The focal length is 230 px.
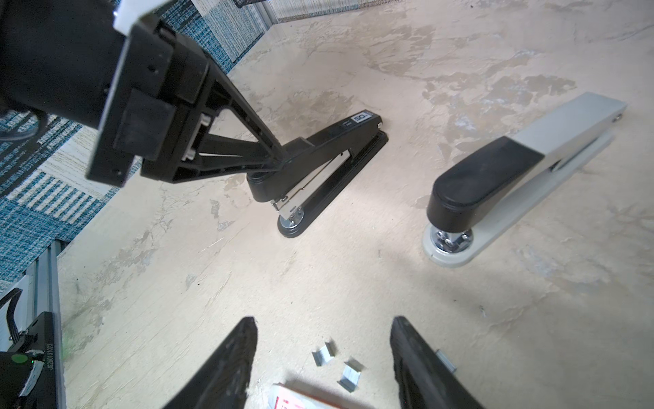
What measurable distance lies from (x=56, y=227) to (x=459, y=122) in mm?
773

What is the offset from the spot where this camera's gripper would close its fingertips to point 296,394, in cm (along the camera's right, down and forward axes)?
(-1.8, 7.5, 6.6)

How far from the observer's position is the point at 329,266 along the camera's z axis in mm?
211

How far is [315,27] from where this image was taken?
0.497 metres

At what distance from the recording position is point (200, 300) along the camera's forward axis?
25.3 cm

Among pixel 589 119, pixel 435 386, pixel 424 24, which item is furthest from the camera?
pixel 424 24

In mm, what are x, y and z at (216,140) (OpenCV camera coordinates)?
(-81, -43, 173)

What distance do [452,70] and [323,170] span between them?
0.638 feet

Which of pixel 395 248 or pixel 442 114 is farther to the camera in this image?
pixel 442 114

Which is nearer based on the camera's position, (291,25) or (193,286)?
(193,286)

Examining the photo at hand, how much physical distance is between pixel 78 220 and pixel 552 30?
868 millimetres

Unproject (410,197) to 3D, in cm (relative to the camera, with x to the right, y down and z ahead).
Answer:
(8.0, -0.3, 21.2)

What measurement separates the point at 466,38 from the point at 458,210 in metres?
0.275

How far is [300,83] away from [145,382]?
0.427m

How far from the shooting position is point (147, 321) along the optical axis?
10.63 inches

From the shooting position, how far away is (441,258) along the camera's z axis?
0.563 ft

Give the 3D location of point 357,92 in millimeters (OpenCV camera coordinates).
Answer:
(48, -144, 323)

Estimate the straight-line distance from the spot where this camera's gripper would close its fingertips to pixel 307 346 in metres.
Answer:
0.108

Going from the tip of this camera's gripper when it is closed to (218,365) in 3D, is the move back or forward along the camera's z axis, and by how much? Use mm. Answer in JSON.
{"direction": "back", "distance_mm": 26}

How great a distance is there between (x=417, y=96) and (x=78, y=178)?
686 mm

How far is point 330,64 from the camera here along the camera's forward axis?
1.289 ft

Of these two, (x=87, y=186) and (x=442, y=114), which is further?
(x=87, y=186)

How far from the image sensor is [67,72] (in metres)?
0.094

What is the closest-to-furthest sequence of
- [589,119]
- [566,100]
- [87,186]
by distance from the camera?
[589,119]
[566,100]
[87,186]

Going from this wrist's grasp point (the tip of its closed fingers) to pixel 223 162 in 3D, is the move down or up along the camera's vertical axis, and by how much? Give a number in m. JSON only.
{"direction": "up", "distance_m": 0.075}

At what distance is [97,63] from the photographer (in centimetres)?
9.7

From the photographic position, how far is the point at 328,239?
225mm
